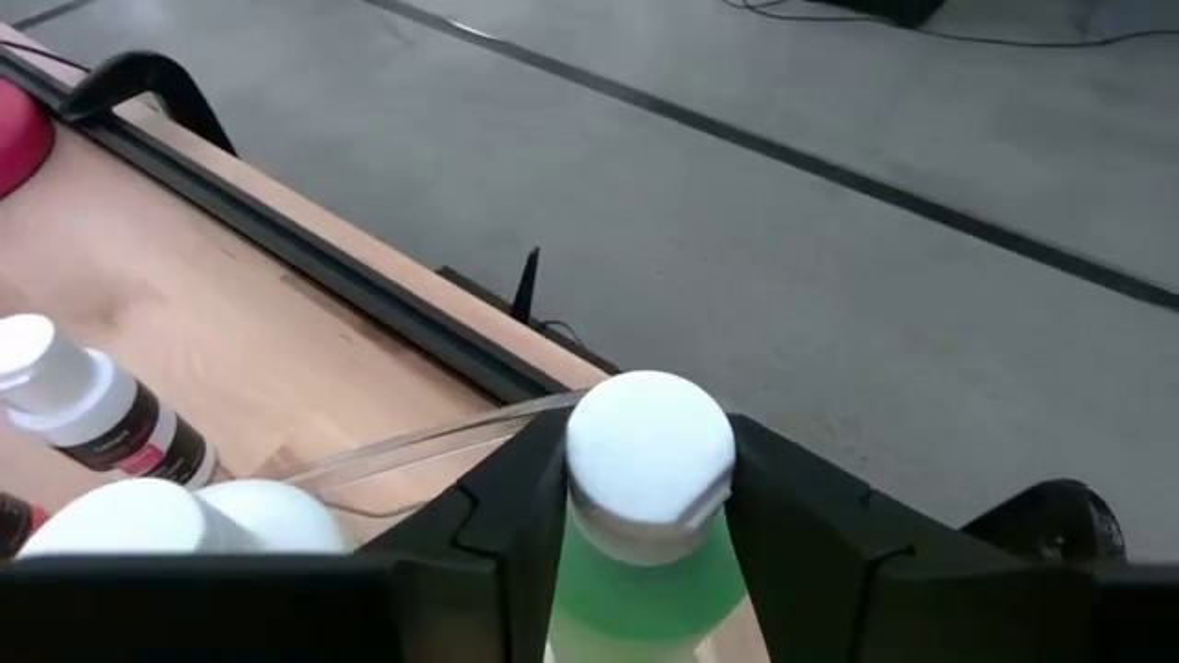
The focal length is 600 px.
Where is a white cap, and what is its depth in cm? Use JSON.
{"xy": [649, 433], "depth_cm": 9.5}
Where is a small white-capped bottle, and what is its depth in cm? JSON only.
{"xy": [80, 402], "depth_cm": 20.3}
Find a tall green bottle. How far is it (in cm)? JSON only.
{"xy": [649, 573], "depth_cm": 10.6}
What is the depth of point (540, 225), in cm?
161.4
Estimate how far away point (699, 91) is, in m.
1.964
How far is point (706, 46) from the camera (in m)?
2.123
